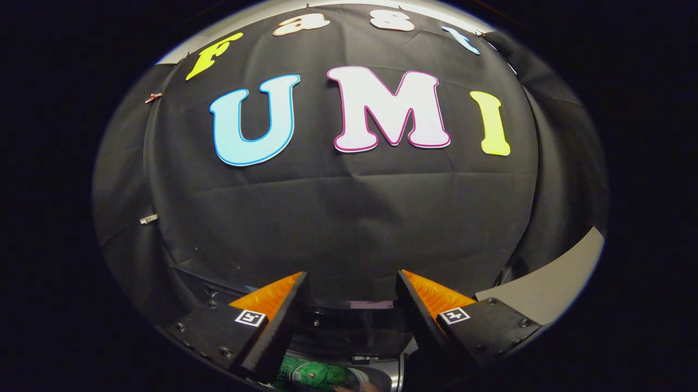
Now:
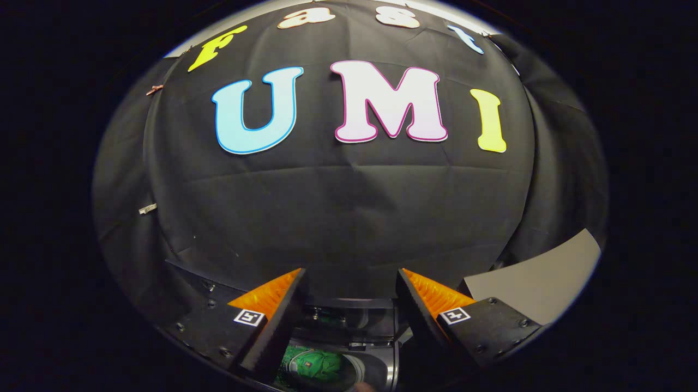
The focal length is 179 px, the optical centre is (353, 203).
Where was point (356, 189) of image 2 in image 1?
[358, 199]
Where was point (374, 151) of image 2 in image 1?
[376, 160]
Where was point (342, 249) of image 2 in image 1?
[346, 261]
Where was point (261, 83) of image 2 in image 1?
[258, 92]
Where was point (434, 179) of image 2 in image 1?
[439, 187]
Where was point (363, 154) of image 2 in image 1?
[364, 163]
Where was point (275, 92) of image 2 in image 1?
[272, 101]
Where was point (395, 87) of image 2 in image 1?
[393, 92]
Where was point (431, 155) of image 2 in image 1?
[434, 162]
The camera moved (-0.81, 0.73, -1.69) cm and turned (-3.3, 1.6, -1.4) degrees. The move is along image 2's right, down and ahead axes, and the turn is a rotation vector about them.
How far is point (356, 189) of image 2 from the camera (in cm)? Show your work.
Match in image 1: (358, 199)
Lens distortion: small
With the camera's turn undone = (358, 199) rotated by (3.3, -1.6, 1.4) degrees = (353, 189)
Disparity in x = 353 - 356 = -3 px, too small to triangulate
Estimated depth: about 51.9 cm
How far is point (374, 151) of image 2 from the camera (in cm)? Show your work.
Match in image 1: (376, 160)
Lens distortion: too large to triangulate
Estimated depth: about 48.7 cm
